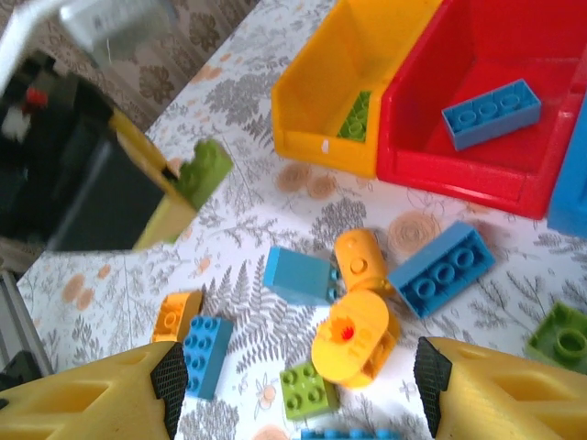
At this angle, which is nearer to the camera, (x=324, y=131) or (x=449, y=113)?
(x=449, y=113)

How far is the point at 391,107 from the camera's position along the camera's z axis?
0.871ft

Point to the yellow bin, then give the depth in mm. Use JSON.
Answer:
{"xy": [321, 102], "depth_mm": 384}

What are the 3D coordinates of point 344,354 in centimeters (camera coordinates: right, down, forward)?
(3.1, 8.6, 22.8)

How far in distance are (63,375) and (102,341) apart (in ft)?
1.218

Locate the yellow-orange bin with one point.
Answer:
[321, 128]

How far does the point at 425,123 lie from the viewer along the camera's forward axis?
30.9 centimetres

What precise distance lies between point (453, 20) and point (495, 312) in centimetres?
23.5

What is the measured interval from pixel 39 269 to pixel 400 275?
545 millimetres

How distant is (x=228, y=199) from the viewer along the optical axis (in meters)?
0.412

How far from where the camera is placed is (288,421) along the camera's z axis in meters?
0.253

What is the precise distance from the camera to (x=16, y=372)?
40.6 cm

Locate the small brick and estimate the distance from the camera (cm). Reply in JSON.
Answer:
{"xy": [353, 118], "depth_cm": 35.7}

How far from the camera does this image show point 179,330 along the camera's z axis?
315mm

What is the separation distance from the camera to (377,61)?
0.408 meters

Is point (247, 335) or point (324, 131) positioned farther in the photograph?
point (324, 131)

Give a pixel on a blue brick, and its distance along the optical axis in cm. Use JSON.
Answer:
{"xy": [488, 112], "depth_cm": 28.7}

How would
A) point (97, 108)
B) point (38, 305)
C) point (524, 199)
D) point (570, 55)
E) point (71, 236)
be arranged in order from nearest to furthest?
point (71, 236) < point (97, 108) < point (524, 199) < point (570, 55) < point (38, 305)

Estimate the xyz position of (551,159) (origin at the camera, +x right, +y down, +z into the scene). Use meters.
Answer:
(0.147, -0.034, 0.204)

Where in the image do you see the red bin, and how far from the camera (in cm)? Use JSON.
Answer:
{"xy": [459, 179], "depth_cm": 24.8}

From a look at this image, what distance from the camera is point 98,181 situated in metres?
0.152

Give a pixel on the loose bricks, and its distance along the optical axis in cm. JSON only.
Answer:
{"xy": [439, 266], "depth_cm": 23.2}

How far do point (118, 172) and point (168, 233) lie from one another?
0.151 ft
